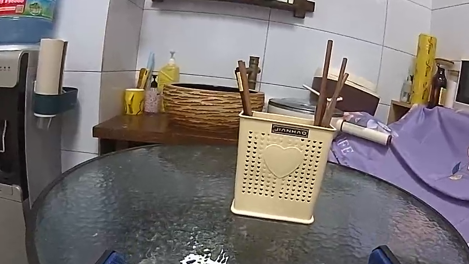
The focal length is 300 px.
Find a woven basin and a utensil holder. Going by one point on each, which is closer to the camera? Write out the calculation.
Woven basin: at (191, 105), depth ≈ 97.5 cm
Utensil holder: at (282, 152), depth ≈ 43.7 cm
Compare the depths: 43.7 < 97.5
Closer to the camera: utensil holder
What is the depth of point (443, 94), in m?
1.097
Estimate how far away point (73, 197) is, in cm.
43.9
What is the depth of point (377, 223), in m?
0.499
